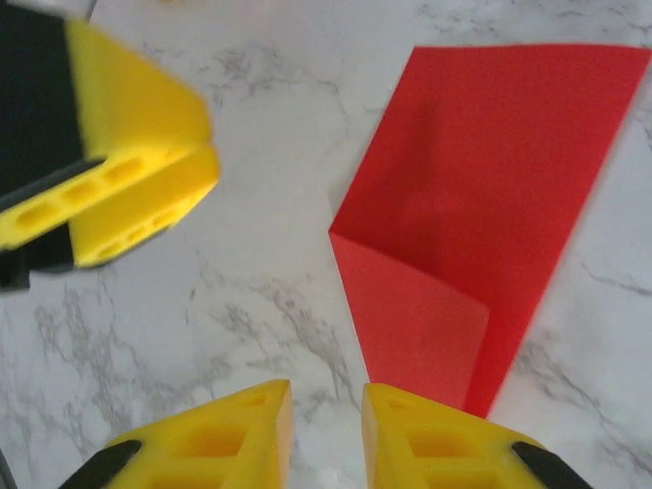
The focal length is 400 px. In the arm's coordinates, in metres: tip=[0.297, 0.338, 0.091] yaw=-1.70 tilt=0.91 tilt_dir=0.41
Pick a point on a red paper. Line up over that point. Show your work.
Red paper: pixel (455, 218)
Where the gripper would land: (435, 393)
Error right in the picture ≈ 0.013 m
Error up in the picture ≈ 0.068 m
Picture right, in the arm's axes = (cos(yaw), sin(yaw)) = (cos(-1.70), sin(-1.70)) = (-0.129, -0.992)
Picture up, in the arm's axes = (-sin(yaw), cos(yaw)) = (0.992, -0.129)
Move = error right × picture right + error up × picture up = 0.013 × (-0.129, -0.992) + 0.068 × (0.992, -0.129) = (0.066, -0.022) m
Goal = tip + move = (0.297, 0.338) + (0.066, -0.022) = (0.363, 0.316) m
Distance to move = √(0.066² + (-0.022)²) = 0.070 m
Already lined up (within 0.02 m)? 0.070 ≥ 0.02, so no
